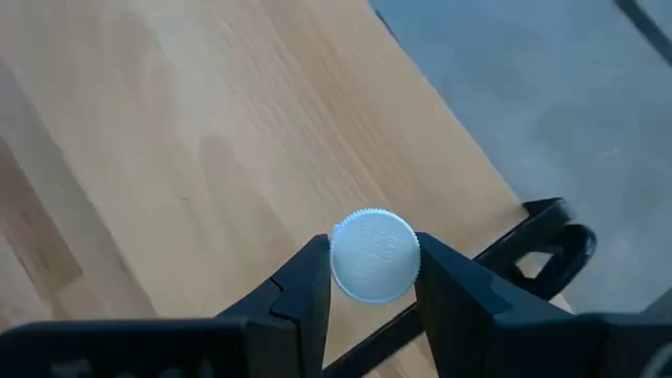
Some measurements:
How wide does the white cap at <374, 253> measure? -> ~0.024 m.
